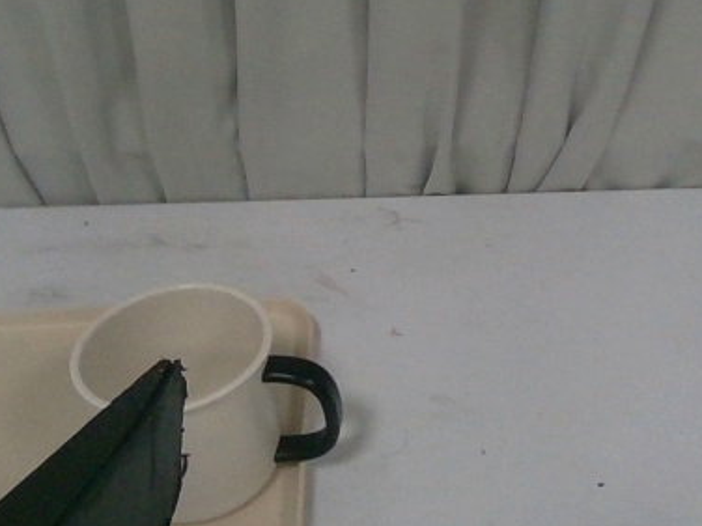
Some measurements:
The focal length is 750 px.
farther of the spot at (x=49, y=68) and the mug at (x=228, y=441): The spot at (x=49, y=68)
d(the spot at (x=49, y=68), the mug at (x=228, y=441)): 35.7 centimetres
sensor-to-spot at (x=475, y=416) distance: 44.6 centimetres
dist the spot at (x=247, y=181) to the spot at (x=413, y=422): 28.3 centimetres
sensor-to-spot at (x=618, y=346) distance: 48.9 centimetres
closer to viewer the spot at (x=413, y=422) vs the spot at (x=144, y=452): The spot at (x=144, y=452)
